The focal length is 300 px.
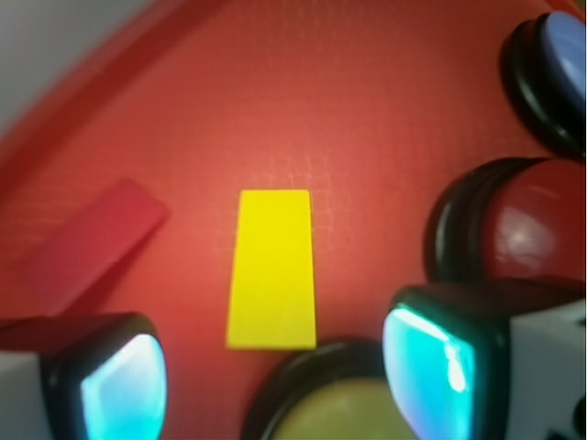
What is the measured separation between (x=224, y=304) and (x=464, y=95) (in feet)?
0.500

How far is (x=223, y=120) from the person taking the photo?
0.142 meters

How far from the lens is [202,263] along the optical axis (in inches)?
5.12

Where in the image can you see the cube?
(271, 269)

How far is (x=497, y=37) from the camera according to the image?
0.150 meters

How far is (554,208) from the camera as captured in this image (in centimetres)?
10.1

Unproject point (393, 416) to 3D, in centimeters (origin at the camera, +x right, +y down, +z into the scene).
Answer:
(3.7, 6.1, 9.3)

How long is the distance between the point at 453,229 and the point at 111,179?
14.8 centimetres

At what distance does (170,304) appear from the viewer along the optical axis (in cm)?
12.7

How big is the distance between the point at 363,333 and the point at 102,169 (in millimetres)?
138

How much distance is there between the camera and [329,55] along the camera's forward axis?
0.487ft

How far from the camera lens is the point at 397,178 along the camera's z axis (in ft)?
0.448

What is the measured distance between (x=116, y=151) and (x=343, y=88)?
0.113 meters

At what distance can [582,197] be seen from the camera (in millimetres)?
101

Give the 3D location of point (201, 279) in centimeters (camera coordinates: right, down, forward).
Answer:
(-3.3, 2.3, 12.9)
